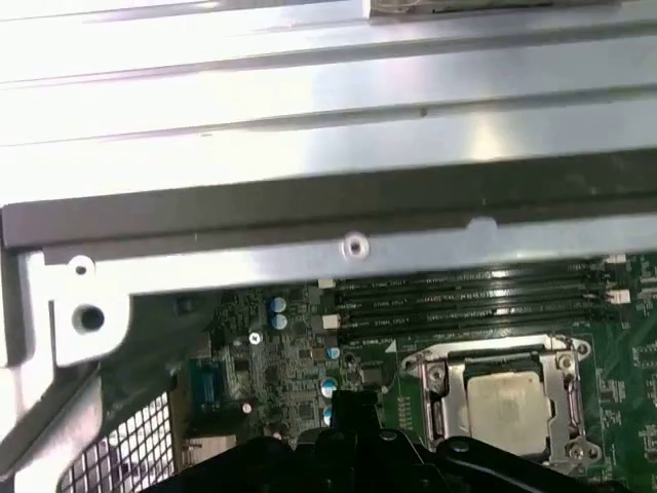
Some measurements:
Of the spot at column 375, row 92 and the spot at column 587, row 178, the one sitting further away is the spot at column 375, row 92.
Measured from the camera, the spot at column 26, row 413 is 76 millimeters away.
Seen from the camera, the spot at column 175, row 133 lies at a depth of 250 millimeters.
